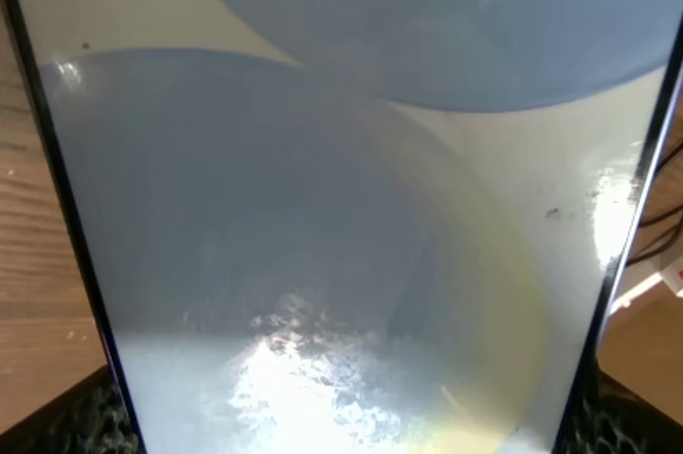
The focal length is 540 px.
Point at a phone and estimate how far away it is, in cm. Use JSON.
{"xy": [352, 85], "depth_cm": 6.3}
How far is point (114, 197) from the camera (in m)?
0.07
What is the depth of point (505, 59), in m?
0.06
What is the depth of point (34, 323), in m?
0.19
